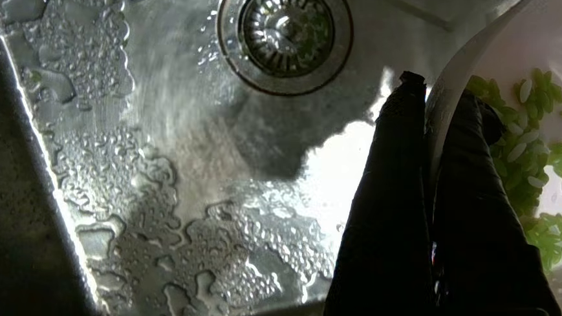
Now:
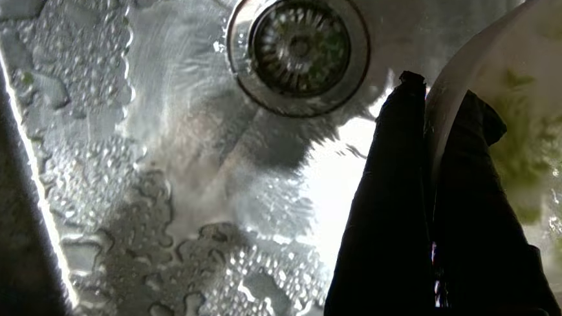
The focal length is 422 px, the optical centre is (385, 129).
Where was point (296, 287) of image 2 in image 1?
[300, 260]
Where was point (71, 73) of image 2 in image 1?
[75, 69]
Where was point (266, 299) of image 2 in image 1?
[273, 274]
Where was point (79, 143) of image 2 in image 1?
[87, 134]
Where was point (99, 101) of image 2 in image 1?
[103, 92]
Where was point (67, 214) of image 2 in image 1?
[80, 202]
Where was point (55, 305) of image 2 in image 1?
[76, 289]
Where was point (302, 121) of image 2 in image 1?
[293, 99]
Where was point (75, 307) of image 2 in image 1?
[94, 291]
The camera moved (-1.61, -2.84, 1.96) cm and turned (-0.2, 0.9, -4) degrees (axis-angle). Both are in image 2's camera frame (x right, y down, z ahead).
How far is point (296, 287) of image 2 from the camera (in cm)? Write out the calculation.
Same point in image 1: (300, 260)
Lens distortion: small
Without the rotation = (300, 260) rotated by (0.2, -0.9, 4) degrees = (284, 252)
Disparity in y = 252 - 287 = -35 px
Pixels from centre = 252 - 129 = 123 px
Depth = (focal length · move down - pixels from centre · move ahead) / disparity = (422 · (-2.84) - 123 · 1.96) / (-35) = (-1198.48 - 241.08) / (-35) = -1439.56 / (-35) = 41.1 cm
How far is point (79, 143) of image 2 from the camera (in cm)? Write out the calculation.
Same point in image 1: (87, 134)
Lens distortion: small
Without the rotation = (87, 134) rotated by (0.2, -0.9, 4) degrees = (77, 111)
Disparity in y = 111 - 143 = -32 px
Pixels from centre = 111 - 129 = -18 px
Depth = (focal length · move down - pixels from centre · move ahead) / disparity = (422 · (-2.84) - (-18) · 1.96) / (-32) = (-1198.48 - (-35.28)) / (-32) = -1163.2 / (-32) = 36.4 cm
